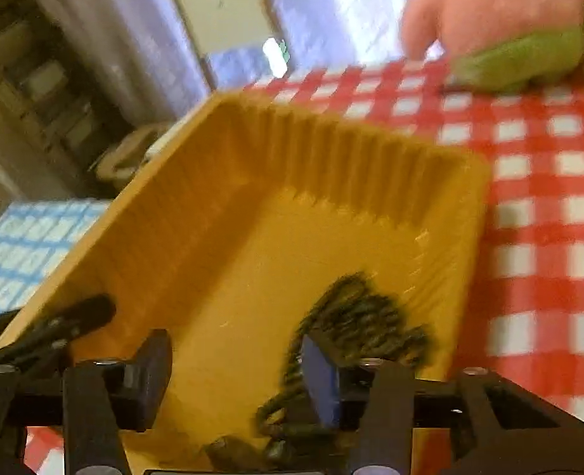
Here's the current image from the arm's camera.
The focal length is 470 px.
what's the real distance the spot at pixel column 369, row 453 to the dark beads at pixel column 357, row 328
[cm] Number only.

20.4

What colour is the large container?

Yellow

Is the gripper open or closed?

The gripper is open, with a gap between its fingers.

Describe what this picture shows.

A black gripper is over a yellow bin holding a dark, lumpy, bead-like clump, with a red and white checked cloth around it and a pink and green object in the background.

